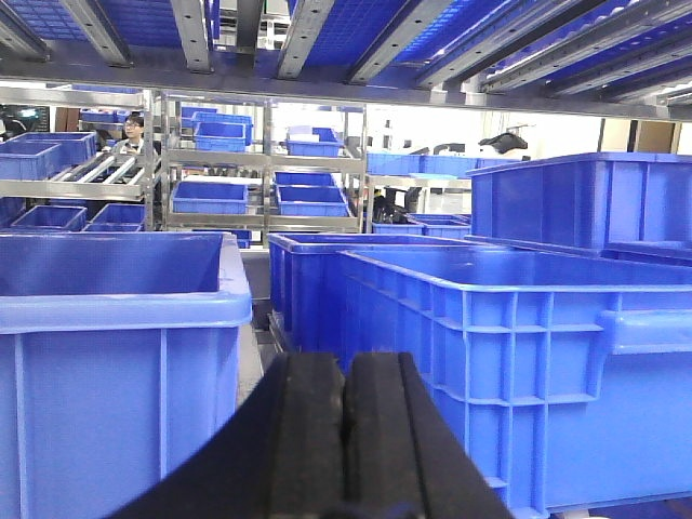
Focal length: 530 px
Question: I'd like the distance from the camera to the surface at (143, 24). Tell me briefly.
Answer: It's about 84.1 cm away.

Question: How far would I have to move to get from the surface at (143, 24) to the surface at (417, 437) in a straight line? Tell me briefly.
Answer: Straight line: 89.7 cm.

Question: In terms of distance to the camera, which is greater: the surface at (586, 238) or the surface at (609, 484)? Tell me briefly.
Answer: The surface at (586, 238), by depth.

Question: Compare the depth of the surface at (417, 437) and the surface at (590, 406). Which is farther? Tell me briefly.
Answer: The surface at (590, 406), I'd say.

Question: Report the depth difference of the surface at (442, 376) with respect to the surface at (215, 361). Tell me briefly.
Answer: Around 9.2 cm deeper.

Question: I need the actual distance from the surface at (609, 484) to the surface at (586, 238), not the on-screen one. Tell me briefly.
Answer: Best guess: 53.0 cm.

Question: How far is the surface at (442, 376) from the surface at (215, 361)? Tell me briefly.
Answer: It's about 17.1 cm.

